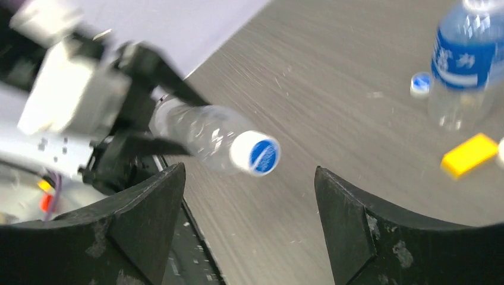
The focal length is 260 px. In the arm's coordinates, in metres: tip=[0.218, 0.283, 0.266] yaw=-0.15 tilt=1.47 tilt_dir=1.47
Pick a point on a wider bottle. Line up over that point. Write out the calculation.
Wider bottle: at (217, 135)
Spot straight below the gripper: (338, 247)
Gap right in the image ~ -0.043 m
Gap up in the image ~ 0.054 m
Image right, in the arm's axes = (cos(yaw), sin(yaw)) = (cos(-0.15), sin(-0.15)) = (0.989, -0.149)
Image up, in the arm's axes = (-sin(yaw), cos(yaw)) = (0.149, 0.989)
Move = gap right * image right + gap up * image up = -0.043 * (0.989, -0.149) + 0.054 * (0.149, 0.989) = (-0.034, 0.060) m
New position = tip + move = (0.218, 0.283) + (-0.034, 0.060) = (0.184, 0.343) m
Length of the move = sqrt((-0.034)**2 + 0.060**2) = 0.069 m
Lined up to begin with (within 0.02 m)? 0.069 >= 0.02, so no
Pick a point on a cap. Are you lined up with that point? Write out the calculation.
Cap: at (254, 151)
Spot straight below the gripper: (338, 247)
Gap right in the image ~ -0.005 m
Gap up in the image ~ 0.025 m
Image right, in the arm's axes = (cos(yaw), sin(yaw)) = (cos(-0.15), sin(-0.15)) = (0.989, -0.149)
Image up, in the arm's axes = (-sin(yaw), cos(yaw)) = (0.149, 0.989)
Move = gap right * image right + gap up * image up = -0.005 * (0.989, -0.149) + 0.025 * (0.149, 0.989) = (-0.001, 0.025) m
New position = tip + move = (0.218, 0.283) + (-0.001, 0.025) = (0.217, 0.308) m
Length of the move = sqrt((-0.001)**2 + 0.025**2) = 0.025 m
Lined up (within 0.02 m)? 0.025 >= 0.02, so no
